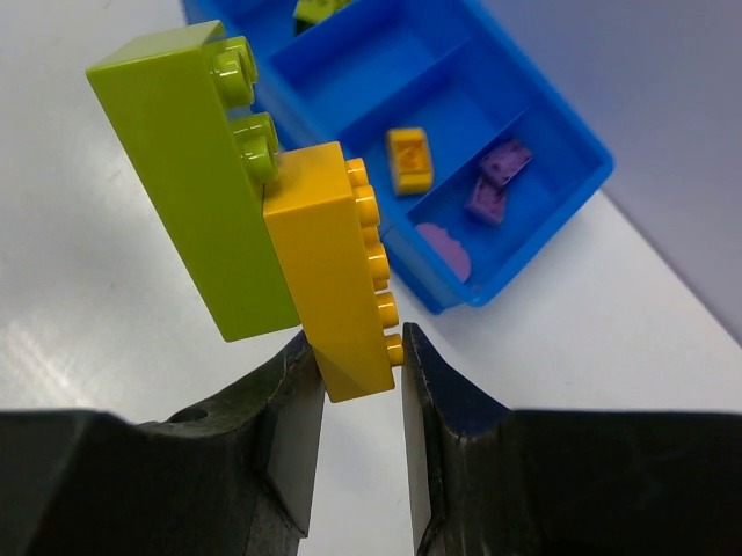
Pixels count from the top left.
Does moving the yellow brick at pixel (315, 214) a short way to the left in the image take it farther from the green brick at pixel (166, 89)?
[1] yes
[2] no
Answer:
[2]
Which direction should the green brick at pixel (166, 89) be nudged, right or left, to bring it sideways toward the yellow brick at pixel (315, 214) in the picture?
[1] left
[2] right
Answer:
[2]
